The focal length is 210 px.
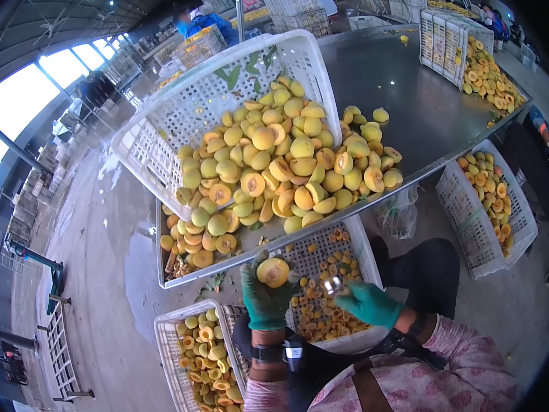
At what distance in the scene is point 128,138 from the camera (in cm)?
42.5

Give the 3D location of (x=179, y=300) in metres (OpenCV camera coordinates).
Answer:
(-0.522, 0.526, 0.996)

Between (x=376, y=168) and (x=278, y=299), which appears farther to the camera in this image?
(x=376, y=168)

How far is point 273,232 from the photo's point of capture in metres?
0.59

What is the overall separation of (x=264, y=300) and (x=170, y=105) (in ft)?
2.12

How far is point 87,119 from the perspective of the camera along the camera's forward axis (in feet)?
21.01

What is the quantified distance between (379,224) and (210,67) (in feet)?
2.84

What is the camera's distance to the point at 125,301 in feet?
3.66

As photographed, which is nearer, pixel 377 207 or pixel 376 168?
pixel 376 168

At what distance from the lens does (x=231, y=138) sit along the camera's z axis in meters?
0.60

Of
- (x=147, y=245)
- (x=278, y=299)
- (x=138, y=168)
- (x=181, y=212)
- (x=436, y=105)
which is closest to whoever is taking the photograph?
(x=278, y=299)

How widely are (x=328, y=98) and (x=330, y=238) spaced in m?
0.61

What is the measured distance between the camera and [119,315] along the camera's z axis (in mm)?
1110

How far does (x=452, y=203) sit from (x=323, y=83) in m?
0.83

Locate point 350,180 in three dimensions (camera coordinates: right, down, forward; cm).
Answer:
(19.5, -6.6, 51.5)

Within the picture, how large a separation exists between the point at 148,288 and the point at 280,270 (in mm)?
1170

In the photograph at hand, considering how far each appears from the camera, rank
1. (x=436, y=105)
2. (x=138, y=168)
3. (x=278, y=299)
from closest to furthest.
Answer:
(x=278, y=299) < (x=138, y=168) < (x=436, y=105)

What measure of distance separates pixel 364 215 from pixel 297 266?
0.37m

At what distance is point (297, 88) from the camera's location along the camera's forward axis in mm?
595

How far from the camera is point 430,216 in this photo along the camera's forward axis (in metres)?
0.84

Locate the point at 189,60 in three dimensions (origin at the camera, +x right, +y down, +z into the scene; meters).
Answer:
(-0.617, -1.112, 1.227)

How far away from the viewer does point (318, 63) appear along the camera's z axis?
39.8 centimetres
